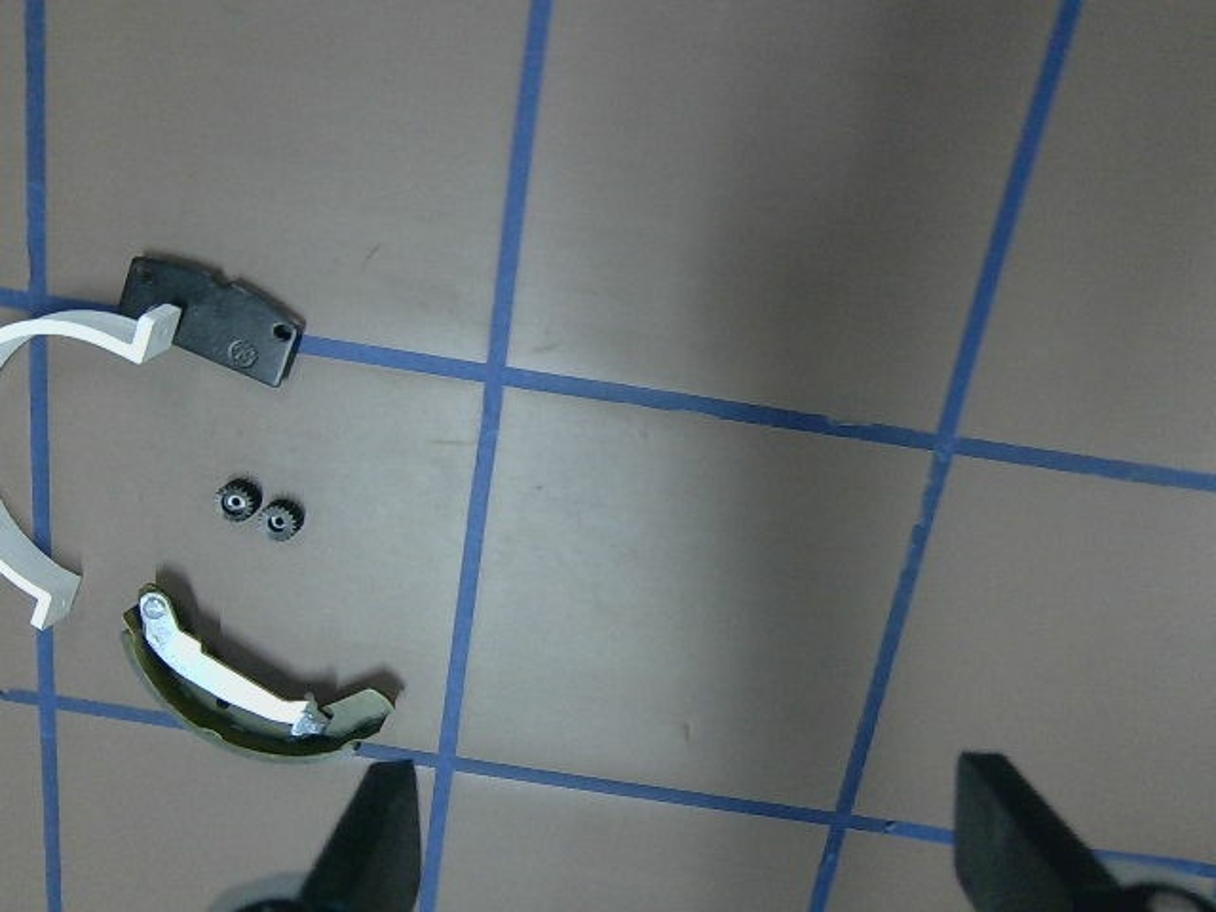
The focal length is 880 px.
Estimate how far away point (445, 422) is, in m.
0.473
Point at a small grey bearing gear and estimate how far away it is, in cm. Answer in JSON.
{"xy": [238, 498], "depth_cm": 47.9}
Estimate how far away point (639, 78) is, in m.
0.421
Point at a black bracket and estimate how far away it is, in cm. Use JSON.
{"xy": [242, 331], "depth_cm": 45.2}
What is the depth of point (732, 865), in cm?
54.5
